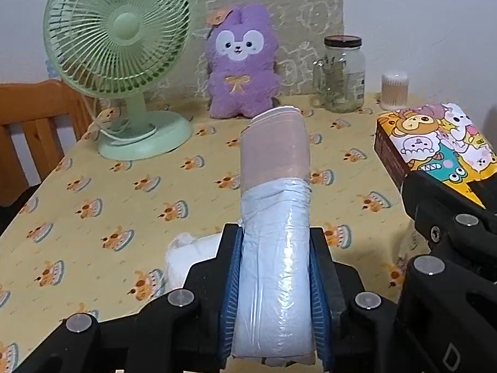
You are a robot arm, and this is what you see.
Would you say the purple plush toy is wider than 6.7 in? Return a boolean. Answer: false
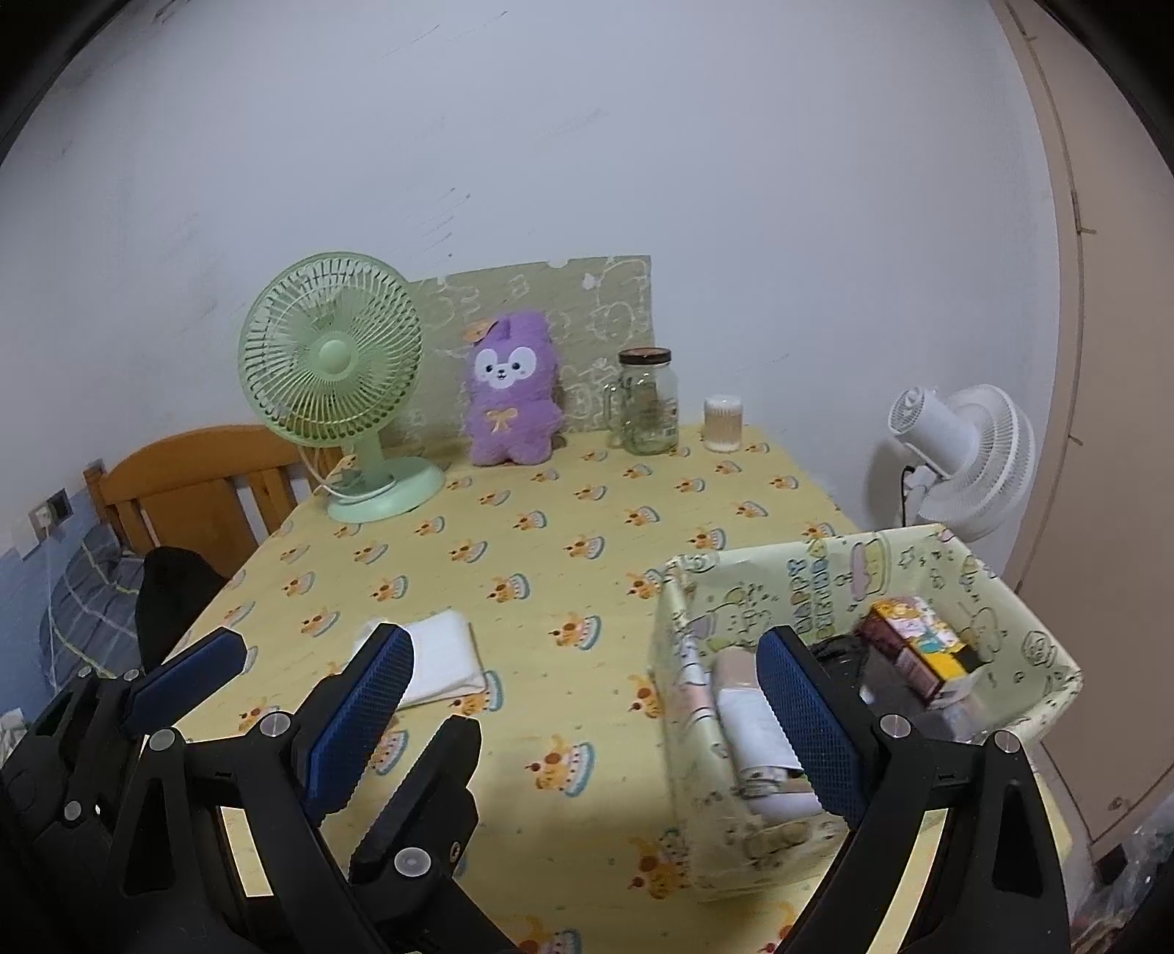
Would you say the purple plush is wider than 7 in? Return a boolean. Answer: false
